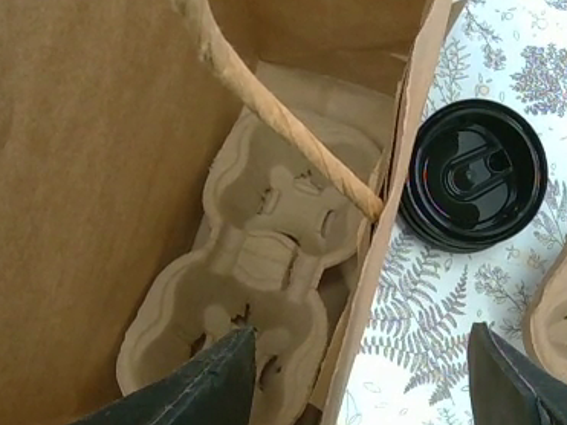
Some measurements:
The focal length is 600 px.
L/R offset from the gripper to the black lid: 0.07 metres to the right
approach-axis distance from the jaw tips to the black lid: 0.22 metres
